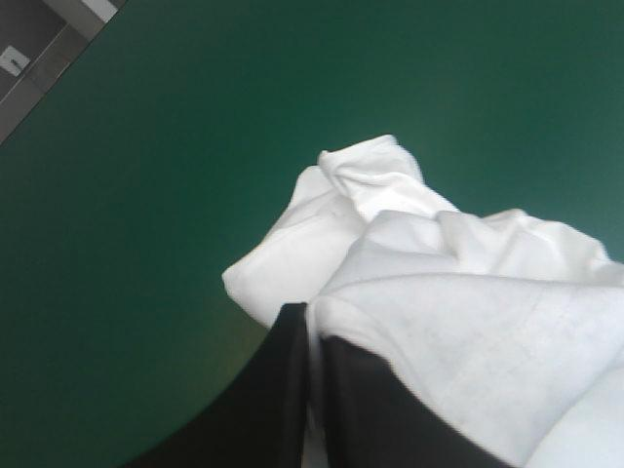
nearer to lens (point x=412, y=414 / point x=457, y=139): Point x=412, y=414.
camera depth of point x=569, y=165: 0.290 m.
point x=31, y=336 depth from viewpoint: 0.391 m.
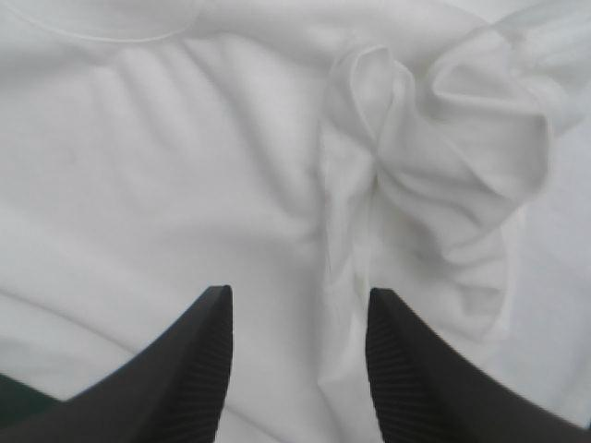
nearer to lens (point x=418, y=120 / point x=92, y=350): Point x=418, y=120.
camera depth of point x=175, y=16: 0.189 m.
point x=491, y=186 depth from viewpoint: 0.163 m.
